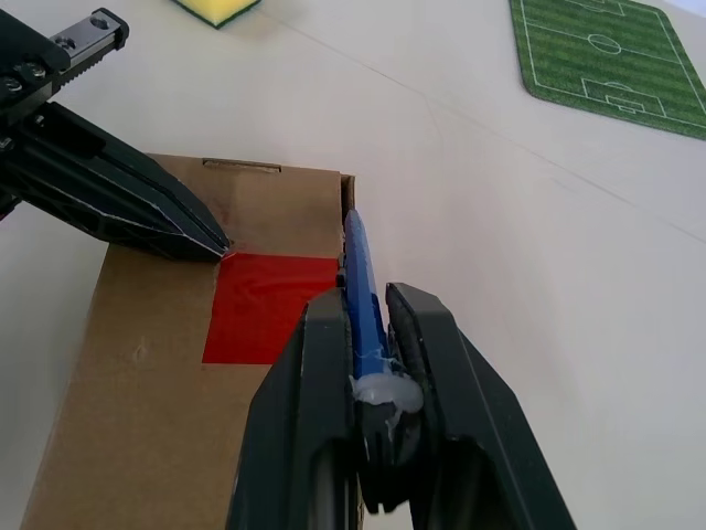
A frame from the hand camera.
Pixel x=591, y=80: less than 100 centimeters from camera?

Yep.

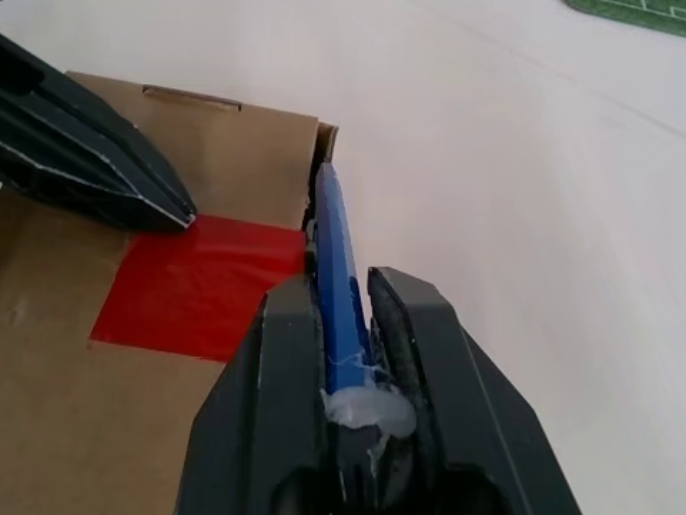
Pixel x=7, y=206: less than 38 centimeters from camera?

Yep.

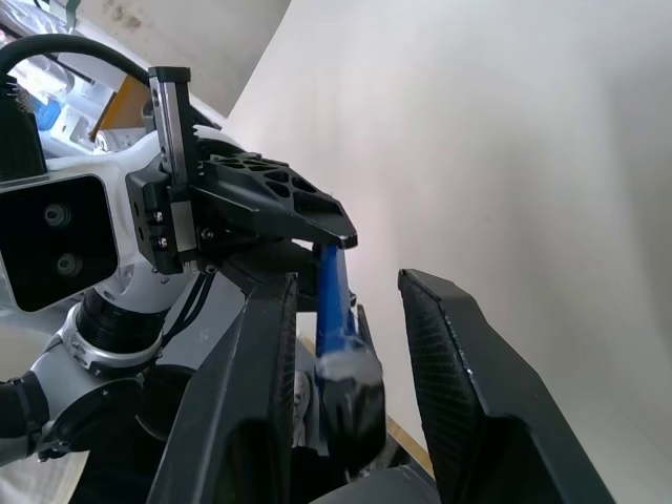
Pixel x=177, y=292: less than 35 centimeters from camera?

Yep.

